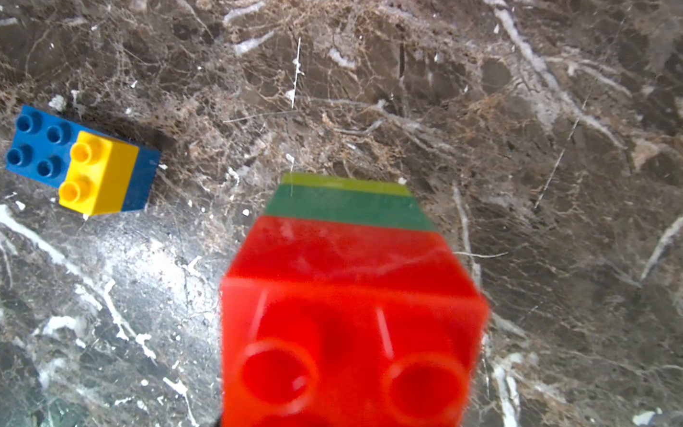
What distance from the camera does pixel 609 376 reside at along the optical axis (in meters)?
0.182

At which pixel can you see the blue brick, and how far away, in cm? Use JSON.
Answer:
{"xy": [36, 146], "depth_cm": 15.0}

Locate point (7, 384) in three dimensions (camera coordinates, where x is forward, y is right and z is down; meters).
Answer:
(0.179, -0.191, 0.090)

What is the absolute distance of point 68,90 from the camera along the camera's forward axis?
0.167 metres

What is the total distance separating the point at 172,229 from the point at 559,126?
0.698 feet

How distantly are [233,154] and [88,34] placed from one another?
102 mm

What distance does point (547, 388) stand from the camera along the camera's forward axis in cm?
18.2

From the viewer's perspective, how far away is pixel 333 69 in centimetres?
16.8

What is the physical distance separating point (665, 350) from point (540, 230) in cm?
8.7

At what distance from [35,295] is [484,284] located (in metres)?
0.249

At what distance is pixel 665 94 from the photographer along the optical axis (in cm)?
17.1

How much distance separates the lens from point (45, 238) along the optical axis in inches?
6.82

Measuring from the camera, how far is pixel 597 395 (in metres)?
0.182

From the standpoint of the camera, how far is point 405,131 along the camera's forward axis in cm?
17.1

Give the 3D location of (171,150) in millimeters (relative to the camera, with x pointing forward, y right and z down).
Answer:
(170, -93, -32)
